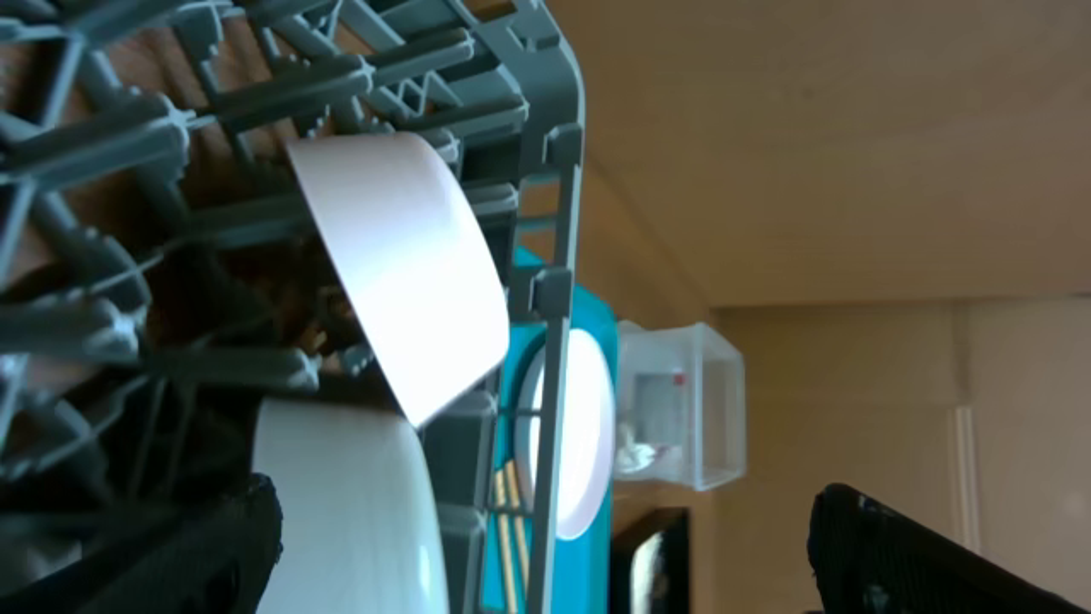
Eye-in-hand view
**Question:** The white plate near (x=399, y=231) length? Use a full sentence.
**Answer:** The longest side of the white plate near (x=399, y=231) is approximately 3.8 inches.

**Question:** Could you estimate how far the white plate near (x=399, y=231) is from the camera? Use a full sentence.
**Answer:** From the look of it, the white plate near (x=399, y=231) is 6.8 inches from the camera.

